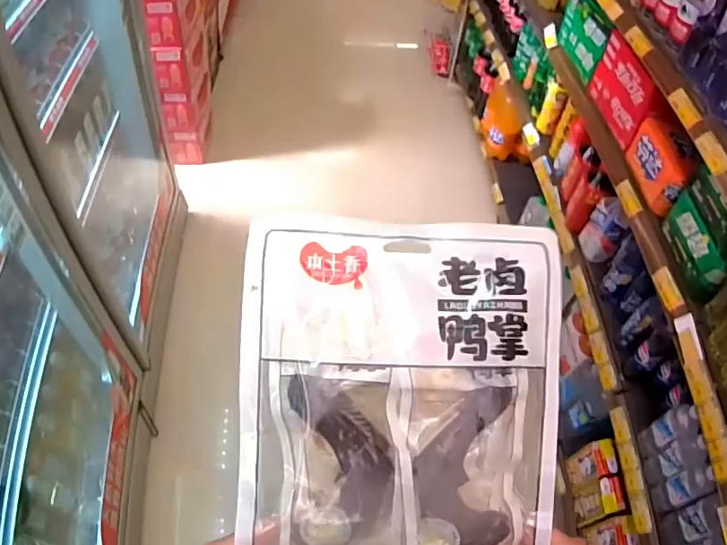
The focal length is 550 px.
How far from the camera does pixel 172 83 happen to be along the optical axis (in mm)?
1709

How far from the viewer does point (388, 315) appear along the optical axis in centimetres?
32.2

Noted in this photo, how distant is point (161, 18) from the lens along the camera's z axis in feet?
4.851

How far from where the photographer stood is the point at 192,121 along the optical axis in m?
1.906

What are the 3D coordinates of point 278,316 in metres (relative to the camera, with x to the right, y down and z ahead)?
(-0.050, 0.026, 0.322)

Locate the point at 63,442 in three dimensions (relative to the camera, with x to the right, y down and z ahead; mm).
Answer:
(-726, 436, 1162)

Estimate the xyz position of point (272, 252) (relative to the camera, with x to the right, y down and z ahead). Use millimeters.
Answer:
(-55, -12, 333)

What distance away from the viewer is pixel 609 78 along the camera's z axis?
45.05 inches

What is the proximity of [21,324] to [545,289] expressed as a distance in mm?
1079

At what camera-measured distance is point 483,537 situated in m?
0.298

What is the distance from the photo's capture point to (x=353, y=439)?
1.006 ft

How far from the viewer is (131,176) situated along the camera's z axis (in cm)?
159.2

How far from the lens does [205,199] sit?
190.5 cm
